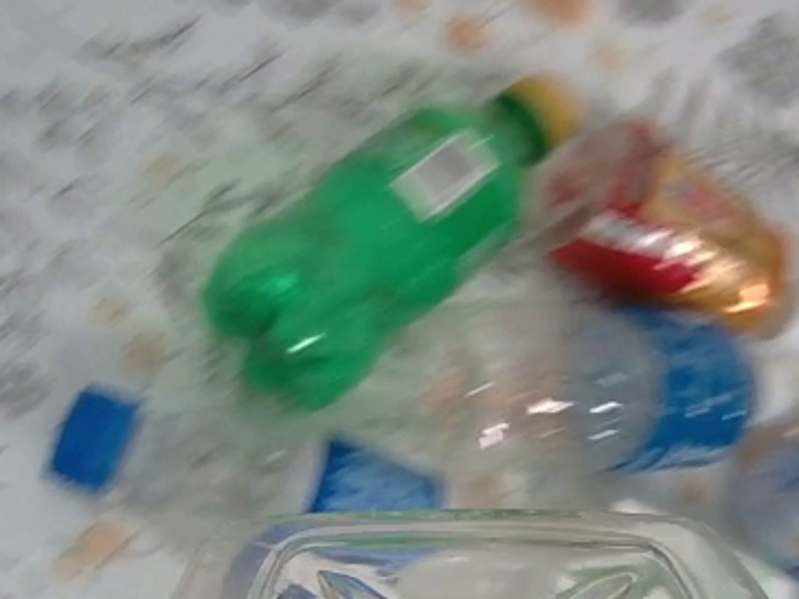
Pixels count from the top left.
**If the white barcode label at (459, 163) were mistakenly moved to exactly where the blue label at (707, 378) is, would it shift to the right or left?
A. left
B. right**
B. right

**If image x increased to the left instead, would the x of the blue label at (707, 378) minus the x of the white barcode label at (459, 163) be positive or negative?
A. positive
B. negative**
B. negative

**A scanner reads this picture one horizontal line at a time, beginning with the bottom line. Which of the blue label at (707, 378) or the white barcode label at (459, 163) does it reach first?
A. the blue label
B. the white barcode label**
A. the blue label

